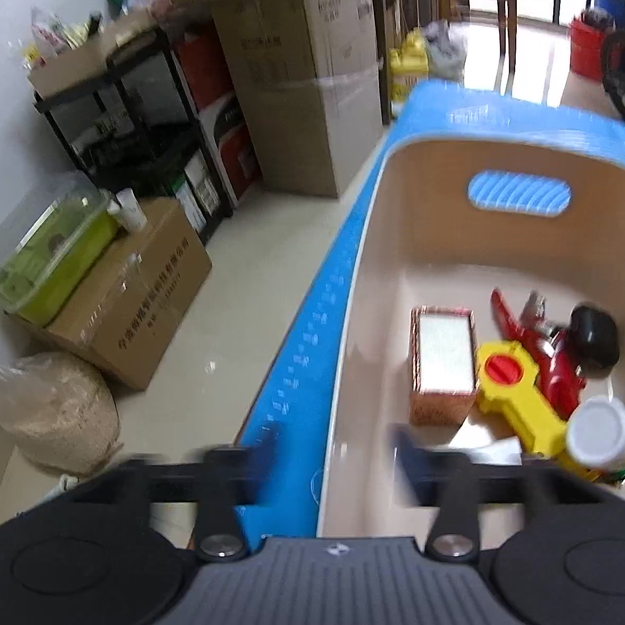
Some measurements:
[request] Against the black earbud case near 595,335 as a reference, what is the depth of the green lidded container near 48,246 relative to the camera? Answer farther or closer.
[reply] farther
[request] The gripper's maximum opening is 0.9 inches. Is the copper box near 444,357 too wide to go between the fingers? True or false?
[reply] true
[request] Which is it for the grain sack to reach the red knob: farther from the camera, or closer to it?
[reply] closer
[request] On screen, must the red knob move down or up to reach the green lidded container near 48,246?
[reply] up
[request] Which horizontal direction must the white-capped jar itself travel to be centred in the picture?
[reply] left
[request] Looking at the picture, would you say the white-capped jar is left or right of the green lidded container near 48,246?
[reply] right
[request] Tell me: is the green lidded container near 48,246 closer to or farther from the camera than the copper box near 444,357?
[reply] farther
